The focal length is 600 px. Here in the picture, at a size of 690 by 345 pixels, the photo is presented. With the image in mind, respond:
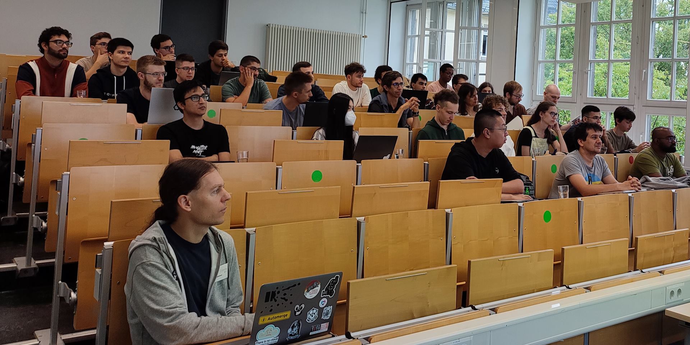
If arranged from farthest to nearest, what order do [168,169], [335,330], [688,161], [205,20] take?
[205,20]
[688,161]
[335,330]
[168,169]

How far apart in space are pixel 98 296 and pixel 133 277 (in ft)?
0.78

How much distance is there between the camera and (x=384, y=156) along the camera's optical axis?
14.2 feet

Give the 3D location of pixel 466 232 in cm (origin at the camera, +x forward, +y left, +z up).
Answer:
(296, -60, -30)

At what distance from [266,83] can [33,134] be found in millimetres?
3142

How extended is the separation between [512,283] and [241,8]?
8.28 meters

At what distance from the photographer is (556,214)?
3.34m

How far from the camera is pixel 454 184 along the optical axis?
3311 mm

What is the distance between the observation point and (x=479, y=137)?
3939mm

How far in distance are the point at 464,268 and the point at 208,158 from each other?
1.63 meters

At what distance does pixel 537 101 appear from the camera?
9727 mm

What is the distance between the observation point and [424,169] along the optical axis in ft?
13.0

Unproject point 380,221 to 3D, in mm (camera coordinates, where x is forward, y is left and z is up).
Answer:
(2699, -161, -223)

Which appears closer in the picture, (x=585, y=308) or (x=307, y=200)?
(x=585, y=308)

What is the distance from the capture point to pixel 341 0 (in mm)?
10883

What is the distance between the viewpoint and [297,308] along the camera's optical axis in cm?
182

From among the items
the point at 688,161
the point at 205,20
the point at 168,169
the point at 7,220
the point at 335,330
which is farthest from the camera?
the point at 205,20

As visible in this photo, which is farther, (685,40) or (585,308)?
(685,40)

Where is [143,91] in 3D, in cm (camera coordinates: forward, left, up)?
(434, 146, 59)

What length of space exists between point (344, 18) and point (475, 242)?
8.58m

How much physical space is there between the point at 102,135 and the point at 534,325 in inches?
100

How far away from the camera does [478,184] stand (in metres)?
3.41
